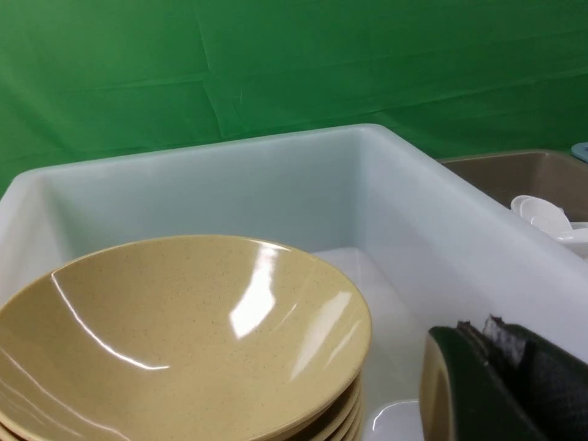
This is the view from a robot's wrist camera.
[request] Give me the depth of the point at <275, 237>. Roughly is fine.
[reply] Around 66 cm.
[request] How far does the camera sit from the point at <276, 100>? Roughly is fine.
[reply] Estimated at 64 cm.
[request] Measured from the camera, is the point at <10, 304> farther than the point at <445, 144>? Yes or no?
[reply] no
